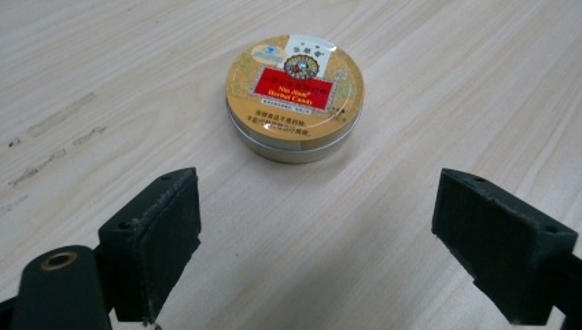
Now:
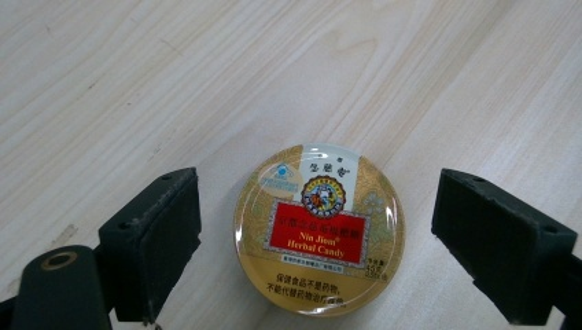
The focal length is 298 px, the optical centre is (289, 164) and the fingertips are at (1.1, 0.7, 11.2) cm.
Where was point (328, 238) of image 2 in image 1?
[302, 92]
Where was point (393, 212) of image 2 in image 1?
[355, 81]
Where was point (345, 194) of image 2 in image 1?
[318, 67]
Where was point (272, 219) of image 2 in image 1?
[258, 76]
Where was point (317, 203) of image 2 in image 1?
[295, 70]
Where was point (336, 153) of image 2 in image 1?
[315, 42]
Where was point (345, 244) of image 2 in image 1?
[314, 96]
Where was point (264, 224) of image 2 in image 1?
[251, 79]
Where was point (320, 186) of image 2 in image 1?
[299, 61]
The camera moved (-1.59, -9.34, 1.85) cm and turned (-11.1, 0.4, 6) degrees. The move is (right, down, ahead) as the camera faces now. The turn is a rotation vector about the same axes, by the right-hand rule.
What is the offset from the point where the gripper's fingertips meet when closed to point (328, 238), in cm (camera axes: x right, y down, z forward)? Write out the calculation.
Match in image 1: (302, 92)
Lens distortion: small
Without the rotation = (302, 92) rotated by (11.1, -0.4, -6) degrees = (289, 26)
Shift in y = 26 - 238 = -212 px
Pixels from centre = 26 - 164 = -138 px
Depth = (focal length * move down - pixels from centre * move ahead) / shift = (298 * (-9.34) - (-138) * 1.85) / (-212) = (-2783.32 - (-255.3)) / (-212) = -2528.02 / (-212) = 11.9 cm
Right of the camera = (x - centre x) * depth / focal length = (328 - 289) * 11.9 / 298 = 1.6 cm
Down from the camera = (y - centre y) * depth / focal length = (238 - 164) * 11.9 / 298 = 3.0 cm
From the fingertips = (right, down, depth) - fingertips = (1.6, 3.0, 11.9) - (1.1, 0.7, 11.2) = (0.5, 2.3, 0.7) cm
Between the fingers? no
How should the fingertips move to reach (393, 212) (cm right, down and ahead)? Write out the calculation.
Match in image 1: (355, 81)
Lens distortion: small
Without the rotation = (355, 81) rotated by (11.1, -0.4, -6) degrees = (345, 8)
Shift in y = 8 - 212 = -204 px
Pixels from centre = 8 - 164 = -156 px
Depth = (focal length * move down - pixels from centre * move ahead) / shift = (298 * (-9.34) - (-156) * 1.85) / (-204) = (-2783.32 - (-288.6)) / (-204) = -2494.72 / (-204) = 12.2 cm
Right of the camera = (x - centre x) * depth / focal length = (393 - 289) * 12.2 / 298 = 4.3 cm
Down from the camera = (y - centre y) * depth / focal length = (212 - 164) * 12.2 / 298 = 2.0 cm
From the fingertips = (right, down, depth) - fingertips = (4.3, 2.0, 12.2) - (1.1, 0.7, 11.2) = (3.2, 1.3, 1.0) cm
Between the fingers? maybe
